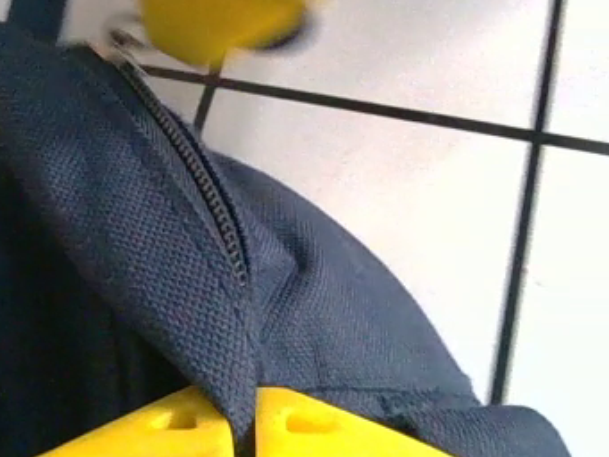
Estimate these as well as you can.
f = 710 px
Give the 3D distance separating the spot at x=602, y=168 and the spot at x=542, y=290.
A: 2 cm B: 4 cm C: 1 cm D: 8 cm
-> B
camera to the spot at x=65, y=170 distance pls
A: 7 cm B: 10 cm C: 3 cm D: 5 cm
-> B
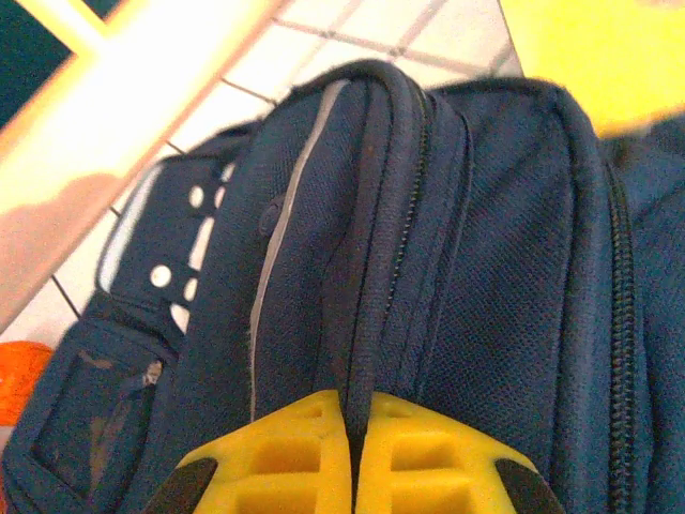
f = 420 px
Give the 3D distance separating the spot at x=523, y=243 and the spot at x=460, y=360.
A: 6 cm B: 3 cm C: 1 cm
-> B
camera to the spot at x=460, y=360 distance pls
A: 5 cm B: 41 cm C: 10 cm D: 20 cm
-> C
